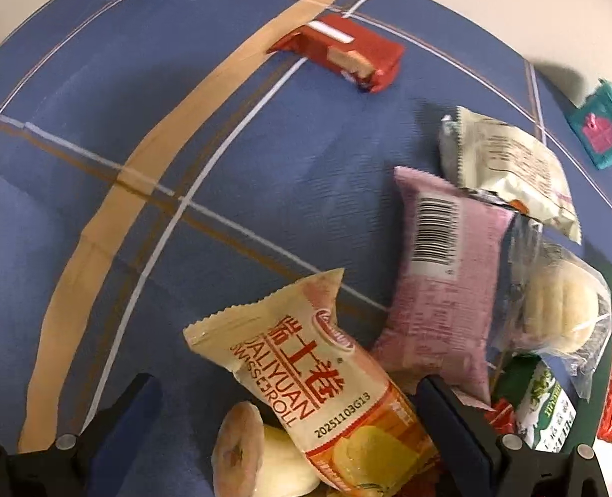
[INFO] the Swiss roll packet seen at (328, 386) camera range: 85 mm
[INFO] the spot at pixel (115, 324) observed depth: 118 mm
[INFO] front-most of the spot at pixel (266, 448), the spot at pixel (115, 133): The spot at pixel (266, 448)
